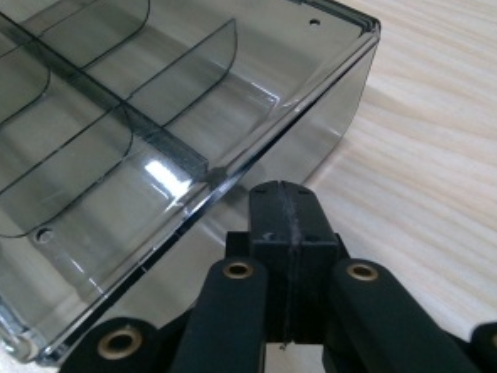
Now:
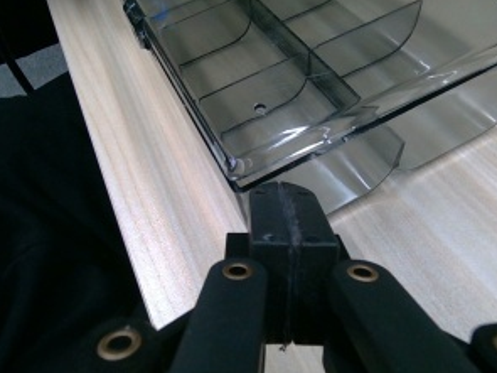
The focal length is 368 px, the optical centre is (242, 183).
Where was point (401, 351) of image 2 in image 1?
on the gripper
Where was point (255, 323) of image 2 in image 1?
on the gripper
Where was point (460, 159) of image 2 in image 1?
moved
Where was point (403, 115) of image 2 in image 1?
moved
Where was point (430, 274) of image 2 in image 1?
out of view
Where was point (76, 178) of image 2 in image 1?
out of view
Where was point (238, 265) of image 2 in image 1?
on the gripper
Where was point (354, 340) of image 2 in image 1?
on the gripper
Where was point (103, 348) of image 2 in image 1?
on the gripper
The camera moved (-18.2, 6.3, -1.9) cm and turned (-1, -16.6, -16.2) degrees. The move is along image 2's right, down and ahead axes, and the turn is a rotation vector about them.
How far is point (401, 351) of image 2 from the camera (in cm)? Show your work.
In image 1: it moves with the camera, so can't triangulate
Depth by eye ~ 5.0 cm
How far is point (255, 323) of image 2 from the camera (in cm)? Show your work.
In image 1: it moves with the camera, so can't triangulate
Depth by eye ~ 5.6 cm
